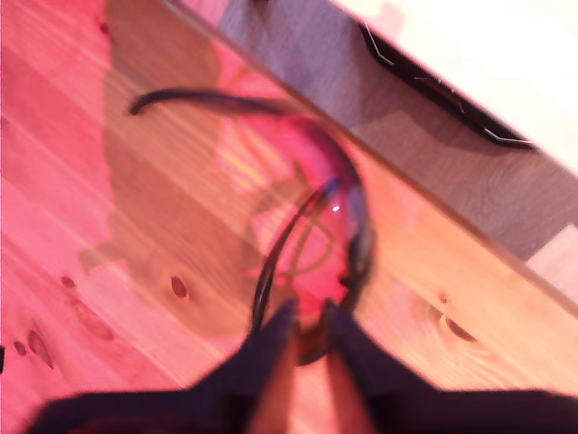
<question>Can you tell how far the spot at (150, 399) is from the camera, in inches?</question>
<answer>About 2 inches</answer>
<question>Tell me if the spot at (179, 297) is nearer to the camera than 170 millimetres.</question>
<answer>No</answer>
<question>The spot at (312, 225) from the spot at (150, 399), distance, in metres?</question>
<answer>About 0.18 metres</answer>
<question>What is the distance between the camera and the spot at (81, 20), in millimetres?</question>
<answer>About 239 millimetres</answer>
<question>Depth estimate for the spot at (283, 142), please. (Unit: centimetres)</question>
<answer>About 22 centimetres</answer>
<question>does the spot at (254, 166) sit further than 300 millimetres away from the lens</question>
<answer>No</answer>
